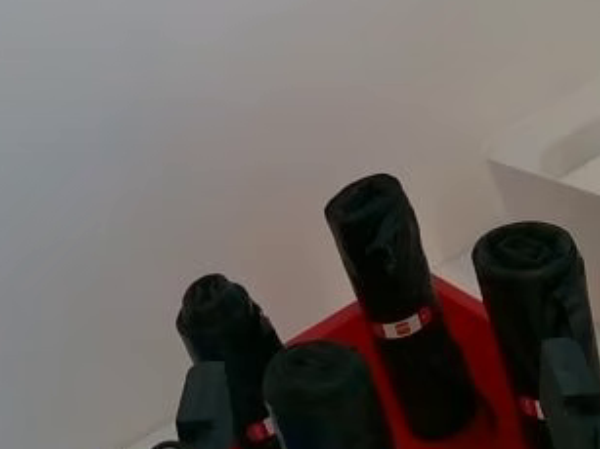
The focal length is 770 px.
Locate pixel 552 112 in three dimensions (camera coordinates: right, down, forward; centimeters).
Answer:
(18.8, -8.3, 55.8)

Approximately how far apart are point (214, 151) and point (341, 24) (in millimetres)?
127

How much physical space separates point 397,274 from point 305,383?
0.133 meters

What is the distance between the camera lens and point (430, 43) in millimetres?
574

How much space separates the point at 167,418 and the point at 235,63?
0.850 ft

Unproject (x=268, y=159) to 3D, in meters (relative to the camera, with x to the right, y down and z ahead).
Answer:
(-0.022, -0.047, 0.547)

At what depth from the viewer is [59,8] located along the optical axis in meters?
0.459

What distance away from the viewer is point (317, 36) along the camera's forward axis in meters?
0.533

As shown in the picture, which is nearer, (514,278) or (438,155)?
(514,278)

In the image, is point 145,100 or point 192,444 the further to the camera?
point 145,100

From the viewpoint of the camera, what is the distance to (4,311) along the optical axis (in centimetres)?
50.4

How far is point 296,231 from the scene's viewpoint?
57.5 cm

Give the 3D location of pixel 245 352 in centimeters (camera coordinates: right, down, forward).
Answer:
(-2.5, 5.9, 37.3)

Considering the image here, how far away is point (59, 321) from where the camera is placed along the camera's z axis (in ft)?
1.709

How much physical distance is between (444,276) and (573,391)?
464 millimetres

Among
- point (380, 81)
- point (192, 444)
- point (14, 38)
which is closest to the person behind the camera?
point (192, 444)

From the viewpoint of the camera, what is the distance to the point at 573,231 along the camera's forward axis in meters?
0.470

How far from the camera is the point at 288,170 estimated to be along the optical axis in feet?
1.827

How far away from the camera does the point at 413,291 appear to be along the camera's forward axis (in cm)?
41.8

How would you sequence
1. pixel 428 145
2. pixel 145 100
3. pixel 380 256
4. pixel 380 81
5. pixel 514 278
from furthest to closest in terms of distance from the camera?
1. pixel 428 145
2. pixel 380 81
3. pixel 145 100
4. pixel 380 256
5. pixel 514 278

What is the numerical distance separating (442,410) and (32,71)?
314 millimetres

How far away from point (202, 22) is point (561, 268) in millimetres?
296

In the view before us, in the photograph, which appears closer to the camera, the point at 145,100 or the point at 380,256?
the point at 380,256
